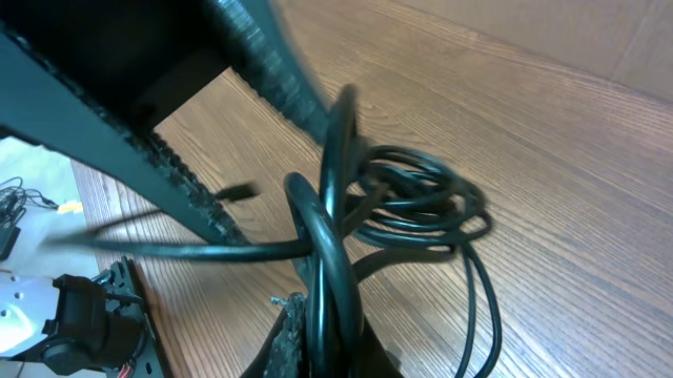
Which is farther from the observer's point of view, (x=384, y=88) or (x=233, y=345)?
(x=384, y=88)

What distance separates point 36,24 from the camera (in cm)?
8.3

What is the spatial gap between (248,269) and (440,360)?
0.283 metres

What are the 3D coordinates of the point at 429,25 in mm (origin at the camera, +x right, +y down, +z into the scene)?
(196, -331, 694)

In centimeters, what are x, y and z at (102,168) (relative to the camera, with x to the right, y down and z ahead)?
(-5.5, -0.5, 8.1)

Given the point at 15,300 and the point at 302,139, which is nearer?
the point at 15,300

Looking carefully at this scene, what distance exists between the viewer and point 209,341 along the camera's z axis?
0.458 meters

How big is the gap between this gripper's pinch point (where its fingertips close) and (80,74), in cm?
9.9

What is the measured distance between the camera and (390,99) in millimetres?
611

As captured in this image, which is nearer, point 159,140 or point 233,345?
point 159,140

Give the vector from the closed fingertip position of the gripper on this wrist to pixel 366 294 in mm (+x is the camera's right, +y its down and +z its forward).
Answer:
(42, 102, 339)

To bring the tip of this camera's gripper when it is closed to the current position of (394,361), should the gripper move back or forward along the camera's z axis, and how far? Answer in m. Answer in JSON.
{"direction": "forward", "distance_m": 0.290}

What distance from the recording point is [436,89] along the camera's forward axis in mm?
593

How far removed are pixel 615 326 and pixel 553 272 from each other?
0.235 ft

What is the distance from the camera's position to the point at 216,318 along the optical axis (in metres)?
0.473

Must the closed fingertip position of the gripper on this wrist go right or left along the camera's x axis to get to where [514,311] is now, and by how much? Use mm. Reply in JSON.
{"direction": "right", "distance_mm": 203}

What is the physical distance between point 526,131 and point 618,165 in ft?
0.389

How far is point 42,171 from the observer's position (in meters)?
2.319

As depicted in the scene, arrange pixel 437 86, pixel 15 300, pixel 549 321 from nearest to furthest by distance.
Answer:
pixel 15 300 < pixel 549 321 < pixel 437 86

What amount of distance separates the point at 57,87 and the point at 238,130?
0.620 m

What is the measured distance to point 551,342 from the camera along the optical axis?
35.6 centimetres

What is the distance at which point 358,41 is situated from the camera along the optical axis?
731 millimetres

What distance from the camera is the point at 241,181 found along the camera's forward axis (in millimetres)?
602

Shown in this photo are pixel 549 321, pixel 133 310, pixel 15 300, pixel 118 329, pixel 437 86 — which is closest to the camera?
pixel 15 300

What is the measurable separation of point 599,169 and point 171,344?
2.038ft

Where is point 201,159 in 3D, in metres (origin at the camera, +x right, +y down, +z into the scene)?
(-0.257, -0.055, 0.663)

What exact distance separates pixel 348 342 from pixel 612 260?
0.445 metres
